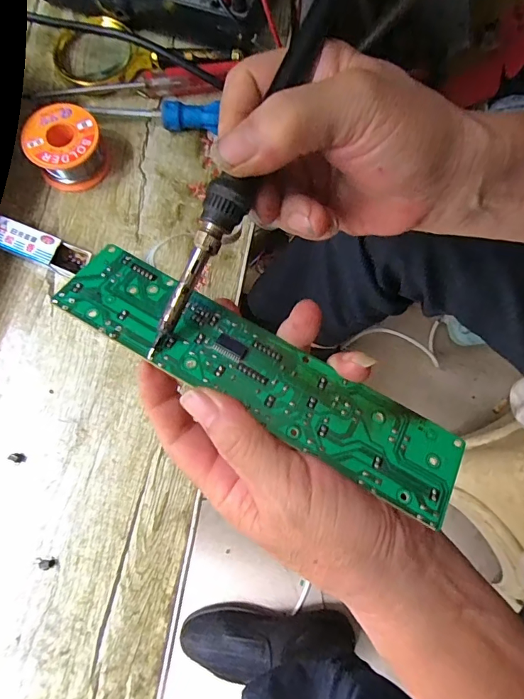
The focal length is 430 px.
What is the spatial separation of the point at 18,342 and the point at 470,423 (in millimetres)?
724

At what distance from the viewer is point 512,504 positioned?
56.3cm

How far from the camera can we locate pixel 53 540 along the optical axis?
0.27m

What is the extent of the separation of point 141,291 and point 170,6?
0.27m

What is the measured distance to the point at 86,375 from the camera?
0.961ft

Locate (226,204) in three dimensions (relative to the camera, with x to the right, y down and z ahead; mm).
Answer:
(-16, -64, 188)

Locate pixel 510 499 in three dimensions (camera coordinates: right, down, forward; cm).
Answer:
(32.9, 19.9, 56.5)

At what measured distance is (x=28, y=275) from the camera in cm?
30.9

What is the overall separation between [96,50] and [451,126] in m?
0.31

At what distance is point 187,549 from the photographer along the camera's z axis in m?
0.27

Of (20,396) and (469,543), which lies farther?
(469,543)

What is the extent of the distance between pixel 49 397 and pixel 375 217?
0.24 metres

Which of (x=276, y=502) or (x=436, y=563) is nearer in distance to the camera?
(x=276, y=502)

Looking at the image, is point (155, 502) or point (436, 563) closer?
point (436, 563)

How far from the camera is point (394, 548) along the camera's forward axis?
0.18m

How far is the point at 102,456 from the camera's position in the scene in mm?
280

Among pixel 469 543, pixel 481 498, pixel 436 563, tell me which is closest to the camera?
pixel 436 563

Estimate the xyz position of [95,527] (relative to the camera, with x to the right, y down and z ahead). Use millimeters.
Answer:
(-106, 113, 270)

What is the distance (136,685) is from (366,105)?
1.069 ft

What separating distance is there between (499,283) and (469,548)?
0.57m

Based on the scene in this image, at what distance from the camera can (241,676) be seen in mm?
614

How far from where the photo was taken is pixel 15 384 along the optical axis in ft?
0.95

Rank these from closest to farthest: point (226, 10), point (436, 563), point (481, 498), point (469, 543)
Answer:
1. point (436, 563)
2. point (226, 10)
3. point (481, 498)
4. point (469, 543)
